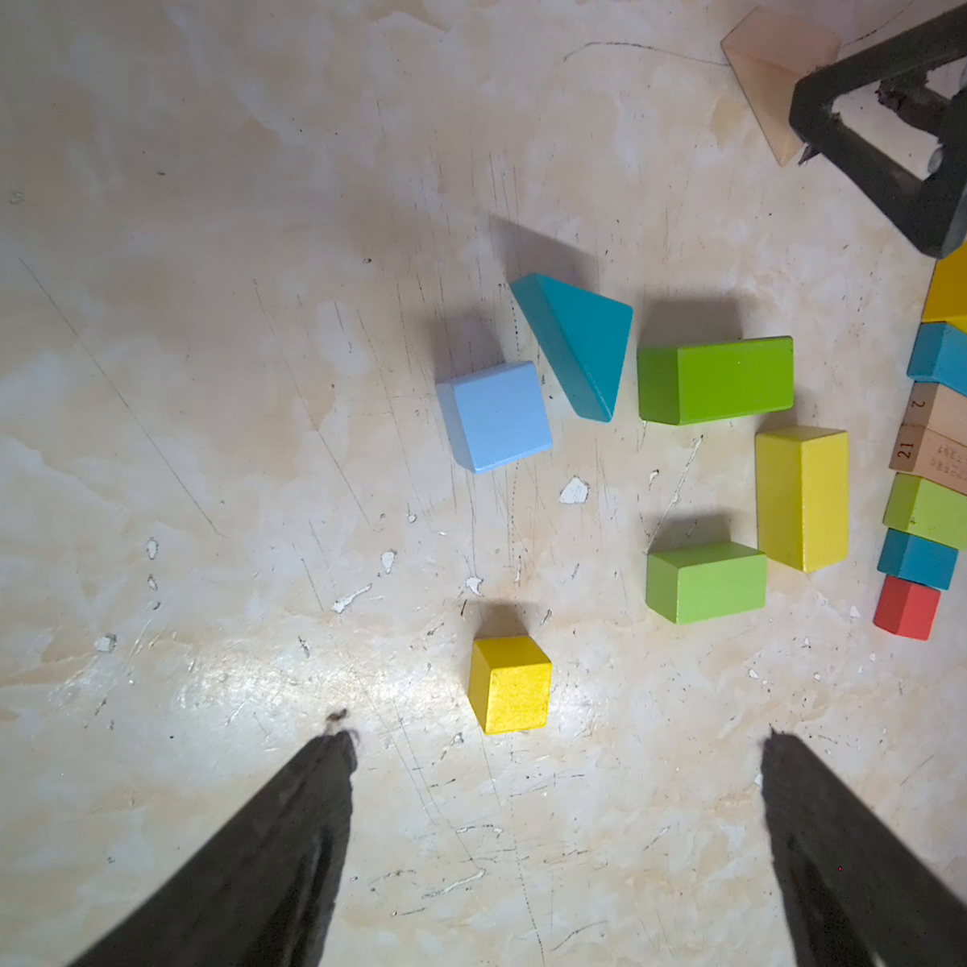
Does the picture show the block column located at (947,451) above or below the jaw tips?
Above
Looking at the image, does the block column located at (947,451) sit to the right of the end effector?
Yes
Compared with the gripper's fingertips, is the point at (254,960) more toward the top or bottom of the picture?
Bottom
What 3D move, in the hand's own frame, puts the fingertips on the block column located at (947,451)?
22.9 cm right, then 4.5 cm down, then 21.5 cm forward
